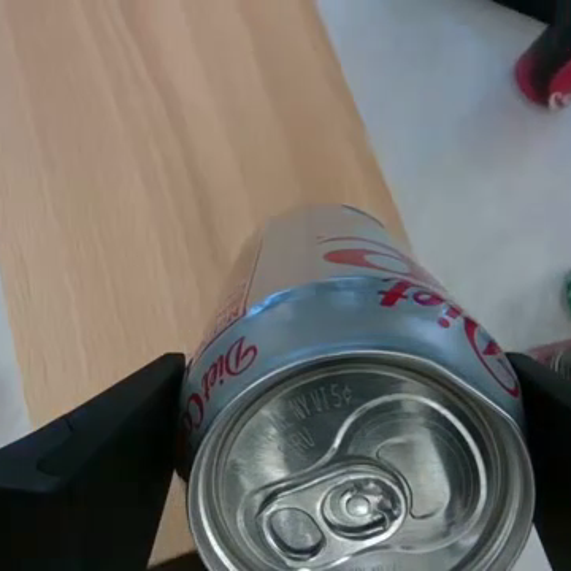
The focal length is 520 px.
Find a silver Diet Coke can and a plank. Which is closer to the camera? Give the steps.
Silver Diet Coke can: at (357, 470), depth ≈ 8.2 cm
Plank: at (164, 121), depth ≈ 26.2 cm
Depths: 8.2 < 26.2
Closer to the camera: silver Diet Coke can
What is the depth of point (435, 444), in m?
0.080
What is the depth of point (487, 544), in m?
0.082
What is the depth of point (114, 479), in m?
0.072
